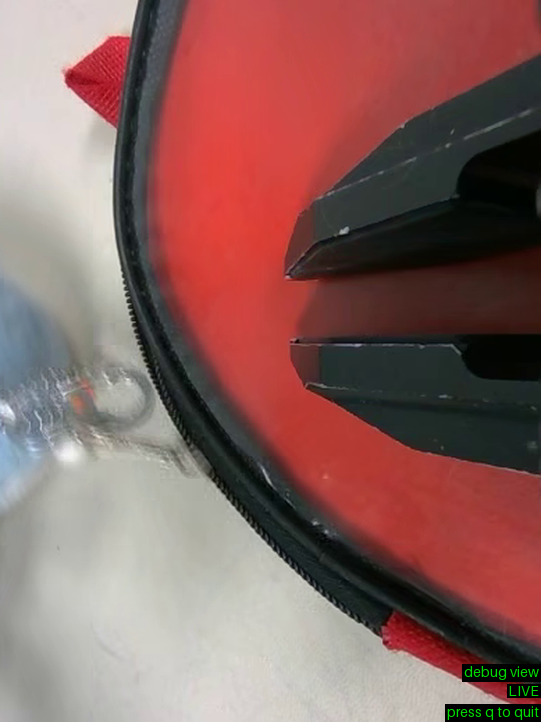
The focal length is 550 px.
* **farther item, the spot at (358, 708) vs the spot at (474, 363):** the spot at (358, 708)
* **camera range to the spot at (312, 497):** 102 mm
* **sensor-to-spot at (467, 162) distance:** 60 mm
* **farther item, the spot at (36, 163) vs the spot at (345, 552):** the spot at (36, 163)
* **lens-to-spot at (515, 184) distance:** 66 mm
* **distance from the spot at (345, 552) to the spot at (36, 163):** 144 mm
